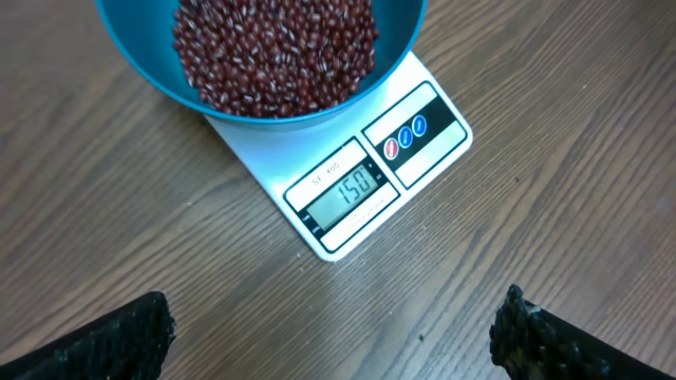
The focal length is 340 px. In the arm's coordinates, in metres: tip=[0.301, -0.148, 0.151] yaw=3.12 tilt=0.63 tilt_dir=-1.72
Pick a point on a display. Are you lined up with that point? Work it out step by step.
Display: pixel (357, 185)
Where the gripper would land if it went straight down: (316, 273)
Error right in the picture: about 0.027 m
Error up in the picture: about 0.064 m
Picture right, in the arm's axes = (cos(yaw), sin(yaw)) = (cos(3.12), sin(3.12)) = (-1.000, 0.022)
Picture up, in the arm's axes = (-sin(yaw), cos(yaw)) = (-0.022, -1.000)
Move = error right * picture right + error up * picture up = 0.027 * (-1.000, 0.022) + 0.064 * (-0.022, -1.000) = (-0.028, -0.063) m
Goal = tip + move = (0.301, -0.148) + (-0.028, -0.063) = (0.273, -0.211) m
Distance to move = sqrt((-0.028)^2 + (-0.063)^2) = 0.069 m
Lined up (within 0.02 m)? 0.069 >= 0.02, so no
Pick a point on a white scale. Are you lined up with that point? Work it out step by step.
White scale: pixel (341, 170)
Where the gripper would land if it went straight down: (316, 273)
Error right in the picture: about 0.015 m
Error up in the picture: about 0.073 m
Picture right, in the arm's axes = (cos(yaw), sin(yaw)) = (cos(3.12), sin(3.12)) = (-1.000, 0.022)
Picture up, in the arm's axes = (-sin(yaw), cos(yaw)) = (-0.022, -1.000)
Move = error right * picture right + error up * picture up = 0.015 * (-1.000, 0.022) + 0.073 * (-0.022, -1.000) = (-0.017, -0.073) m
Goal = tip + move = (0.301, -0.148) + (-0.017, -0.073) = (0.284, -0.221) m
Distance to move = sqrt((-0.017)^2 + (-0.073)^2) = 0.075 m
Lined up (within 0.02 m)? 0.075 >= 0.02, so no
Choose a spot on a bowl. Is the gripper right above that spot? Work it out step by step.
Bowl: pixel (139, 21)
Where the gripper would land if it went straight down: (316, 273)
Error right in the picture: about -0.106 m
Error up in the picture: about 0.142 m
Picture right, in the arm's axes = (cos(yaw), sin(yaw)) = (cos(3.12), sin(3.12)) = (-1.000, 0.022)
Picture up, in the arm's axes = (-sin(yaw), cos(yaw)) = (-0.022, -1.000)
Move = error right * picture right + error up * picture up = -0.106 * (-1.000, 0.022) + 0.142 * (-0.022, -1.000) = (0.103, -0.144) m
Goal = tip + move = (0.301, -0.148) + (0.103, -0.144) = (0.404, -0.292) m
Distance to move = sqrt(0.103^2 + (-0.144)^2) = 0.177 m
Lined up (within 0.02 m)? 0.177 >= 0.02, so no
